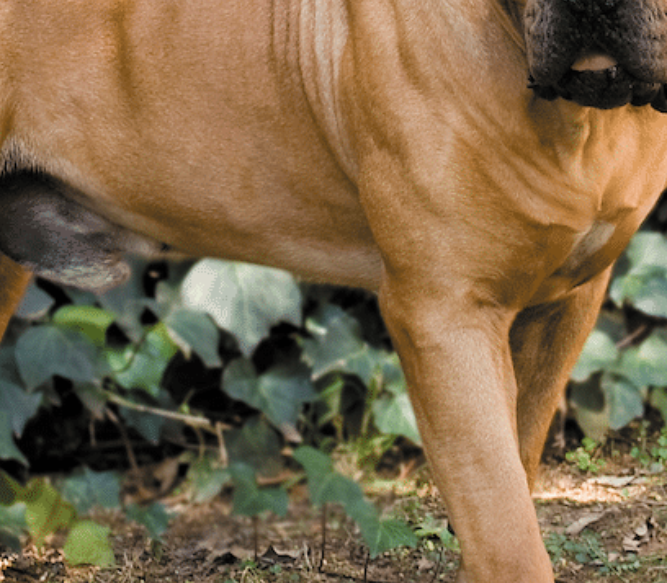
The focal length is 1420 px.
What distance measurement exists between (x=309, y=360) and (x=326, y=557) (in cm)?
61

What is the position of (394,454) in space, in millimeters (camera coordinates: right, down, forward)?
(174, 465, 4088)

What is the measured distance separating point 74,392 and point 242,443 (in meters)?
0.49

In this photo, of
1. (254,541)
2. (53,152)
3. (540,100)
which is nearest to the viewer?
(540,100)

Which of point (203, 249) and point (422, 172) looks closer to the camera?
point (422, 172)

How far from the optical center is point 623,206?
247 cm

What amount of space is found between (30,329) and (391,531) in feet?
3.70

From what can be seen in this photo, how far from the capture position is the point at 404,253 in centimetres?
241

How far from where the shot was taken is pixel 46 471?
4040mm

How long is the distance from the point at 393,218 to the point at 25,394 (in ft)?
5.04

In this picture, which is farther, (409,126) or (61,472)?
(61,472)

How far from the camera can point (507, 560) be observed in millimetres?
2362

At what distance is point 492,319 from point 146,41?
0.85 meters

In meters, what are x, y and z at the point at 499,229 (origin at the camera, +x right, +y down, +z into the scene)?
(0.27, -0.10, 2.35)

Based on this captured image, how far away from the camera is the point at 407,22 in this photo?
95.0 inches

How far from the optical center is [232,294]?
12.1 ft

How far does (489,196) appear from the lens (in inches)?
92.3

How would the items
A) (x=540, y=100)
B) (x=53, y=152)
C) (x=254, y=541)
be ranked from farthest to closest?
(x=254, y=541) > (x=53, y=152) > (x=540, y=100)

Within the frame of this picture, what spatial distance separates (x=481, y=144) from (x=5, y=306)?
47.9 inches

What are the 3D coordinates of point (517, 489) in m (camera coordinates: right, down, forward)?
(0.30, 0.32, 2.37)

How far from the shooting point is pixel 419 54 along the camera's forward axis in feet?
7.83

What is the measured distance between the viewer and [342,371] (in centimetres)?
386

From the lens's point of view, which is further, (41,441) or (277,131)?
(41,441)
